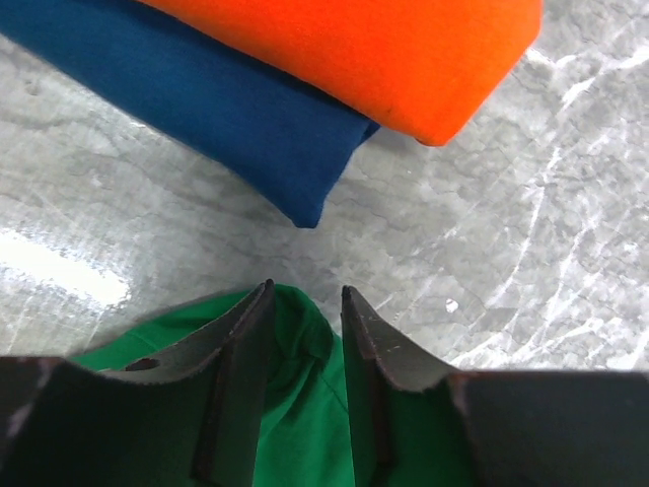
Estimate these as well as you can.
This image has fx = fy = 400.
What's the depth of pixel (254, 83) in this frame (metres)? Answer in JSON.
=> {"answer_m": 0.113}
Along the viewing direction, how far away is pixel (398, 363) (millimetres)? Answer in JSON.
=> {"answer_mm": 77}
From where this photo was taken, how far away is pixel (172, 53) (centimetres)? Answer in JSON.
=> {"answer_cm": 10.3}
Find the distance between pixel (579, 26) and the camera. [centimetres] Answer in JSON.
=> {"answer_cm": 18.2}
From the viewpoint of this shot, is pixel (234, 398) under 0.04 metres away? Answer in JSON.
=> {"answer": false}
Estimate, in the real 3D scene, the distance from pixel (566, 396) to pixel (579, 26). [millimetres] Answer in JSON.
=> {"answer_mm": 213}
